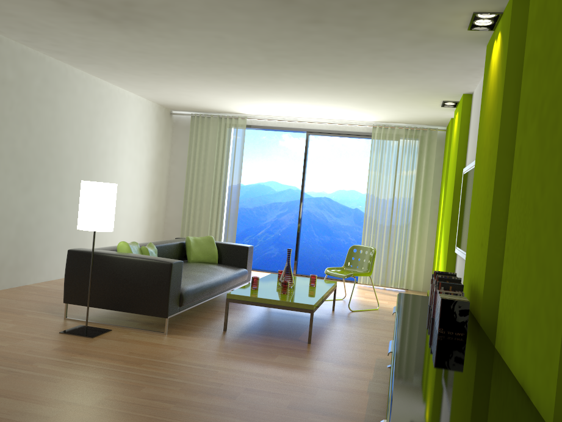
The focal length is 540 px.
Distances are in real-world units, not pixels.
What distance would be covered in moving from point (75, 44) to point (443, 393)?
201 inches

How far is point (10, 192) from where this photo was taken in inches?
230

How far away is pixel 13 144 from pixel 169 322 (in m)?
2.64

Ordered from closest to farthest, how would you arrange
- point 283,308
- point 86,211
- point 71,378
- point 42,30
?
point 71,378, point 86,211, point 283,308, point 42,30

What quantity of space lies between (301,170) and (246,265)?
28.4 feet

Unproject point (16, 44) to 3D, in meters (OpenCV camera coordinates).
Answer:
(-2.78, -1.75, 5.72)

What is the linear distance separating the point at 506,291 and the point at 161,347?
2.69 m

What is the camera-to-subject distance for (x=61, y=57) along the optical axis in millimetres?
6248

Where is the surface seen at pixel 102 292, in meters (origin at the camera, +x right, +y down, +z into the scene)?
(-1.56, 0.71, 4.73)

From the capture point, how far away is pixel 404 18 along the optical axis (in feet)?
12.9

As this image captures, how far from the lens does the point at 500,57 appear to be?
11.7 ft

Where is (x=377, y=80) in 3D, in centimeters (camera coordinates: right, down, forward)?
(105, -142, 589)

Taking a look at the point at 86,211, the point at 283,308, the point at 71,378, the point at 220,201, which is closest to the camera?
the point at 71,378

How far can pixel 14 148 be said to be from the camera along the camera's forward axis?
230 inches

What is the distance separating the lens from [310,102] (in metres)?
7.51

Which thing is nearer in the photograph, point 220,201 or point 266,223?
point 220,201

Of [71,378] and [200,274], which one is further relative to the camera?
[200,274]

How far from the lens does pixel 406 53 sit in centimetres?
479

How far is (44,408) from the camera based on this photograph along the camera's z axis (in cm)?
291

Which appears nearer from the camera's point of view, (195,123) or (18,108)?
(18,108)

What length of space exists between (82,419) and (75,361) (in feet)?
3.21

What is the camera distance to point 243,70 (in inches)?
237

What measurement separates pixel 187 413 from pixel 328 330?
99.1 inches
